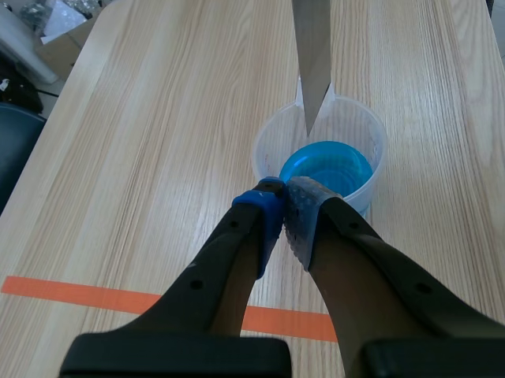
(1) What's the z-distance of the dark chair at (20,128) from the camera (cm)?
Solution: Approx. 48.1 cm
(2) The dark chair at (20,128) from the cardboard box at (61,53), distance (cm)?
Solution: Approx. 174.5 cm
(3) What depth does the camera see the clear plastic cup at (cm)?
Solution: Approx. 26.6 cm
